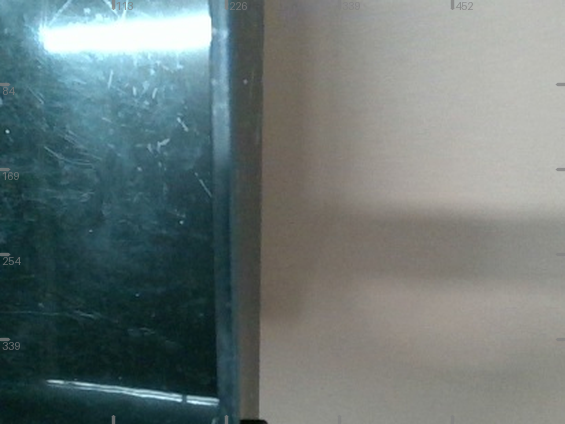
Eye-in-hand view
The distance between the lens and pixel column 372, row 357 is 246 mm.
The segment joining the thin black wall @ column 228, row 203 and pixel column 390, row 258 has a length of 150 mm.
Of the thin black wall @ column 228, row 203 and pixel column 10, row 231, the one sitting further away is pixel column 10, row 231.
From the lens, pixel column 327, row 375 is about 250 mm away.
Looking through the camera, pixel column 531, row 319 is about 235 mm away.
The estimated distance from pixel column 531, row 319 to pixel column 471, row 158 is 78 mm.
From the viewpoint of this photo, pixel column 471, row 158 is 227 mm away.
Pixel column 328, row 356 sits 248 mm from the camera.
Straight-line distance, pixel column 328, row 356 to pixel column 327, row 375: 10 mm.
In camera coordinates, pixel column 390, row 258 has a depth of 238 mm.
